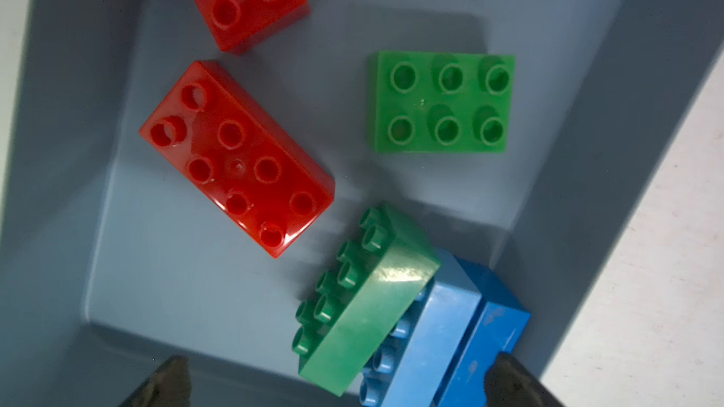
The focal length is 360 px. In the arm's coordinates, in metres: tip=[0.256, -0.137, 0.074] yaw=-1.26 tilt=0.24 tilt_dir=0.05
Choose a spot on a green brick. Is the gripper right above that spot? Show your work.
Green brick: at (368, 296)
Going straight down, the gripper lands at: (336, 289)
Offset right in the image ≈ 0.011 m
Offset up in the image ≈ 0.002 m
Image right, in the arm's axes = (cos(yaw), sin(yaw)) = (cos(-1.26), sin(-1.26)) = (0.306, -0.952)
Image up, in the arm's axes = (-sin(yaw), cos(yaw)) = (0.952, 0.306)
Move = offset right × image right + offset up × image up = 0.011 × (0.306, -0.952) + 0.002 × (0.952, 0.306) = (0.005, -0.010) m
Target = tip + move = (0.256, -0.137) + (0.005, -0.010) = (0.261, -0.147) m
Length of the move = √(0.005² + (-0.010)²) = 0.011 m
Lined up (within 0.02 m)? 0.011 < 0.02, so yes
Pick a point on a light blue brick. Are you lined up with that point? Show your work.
Light blue brick: at (423, 352)
Going straight down, the gripper lands at: (336, 289)
Offset right in the image ≈ 0.033 m
Offset up in the image ≈ -0.023 m
Image right, in the arm's axes = (cos(yaw), sin(yaw)) = (cos(-1.26), sin(-1.26)) = (0.306, -0.952)
Image up, in the arm's axes = (-sin(yaw), cos(yaw)) = (0.952, 0.306)
Move = offset right × image right + offset up × image up = 0.033 × (0.306, -0.952) + (-0.023) × (0.952, 0.306) = (-0.012, -0.038) m
Target = tip + move = (0.256, -0.137) + (-0.012, -0.038) = (0.244, -0.175) m
Length of the move = √((-0.012)² + (-0.038)²) = 0.040 m
Lined up (within 0.02 m)? 0.040 ≥ 0.02, so no
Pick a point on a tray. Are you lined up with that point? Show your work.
Tray: at (68, 131)
Going straight down, the gripper lands at: (336, 289)
Offset right in the image ≈ -0.087 m
Offset up in the image ≈ 0.055 m
Image right, in the arm's axes = (cos(yaw), sin(yaw)) = (cos(-1.26), sin(-1.26)) = (0.306, -0.952)
Image up, in the arm's axes = (-sin(yaw), cos(yaw)) = (0.952, 0.306)
Move = offset right × image right + offset up × image up = -0.087 × (0.306, -0.952) + 0.055 × (0.952, 0.306) = (0.026, 0.100) m
Target = tip + move = (0.256, -0.137) + (0.026, 0.100) = (0.282, -0.037) m
Length of the move = √(0.026² + 0.100²) = 0.103 m
Lined up (within 0.02 m)? 0.103 ≥ 0.02, so no
